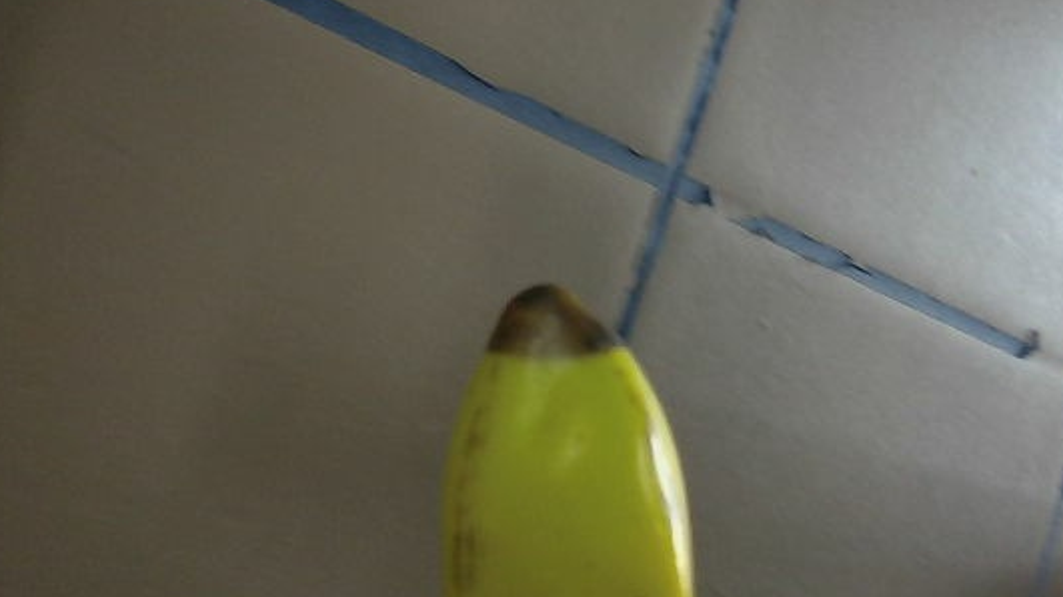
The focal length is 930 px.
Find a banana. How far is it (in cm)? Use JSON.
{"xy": [567, 551], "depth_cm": 12.9}
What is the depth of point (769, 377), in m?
0.434
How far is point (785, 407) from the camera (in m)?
0.442
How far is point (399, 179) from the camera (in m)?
0.325
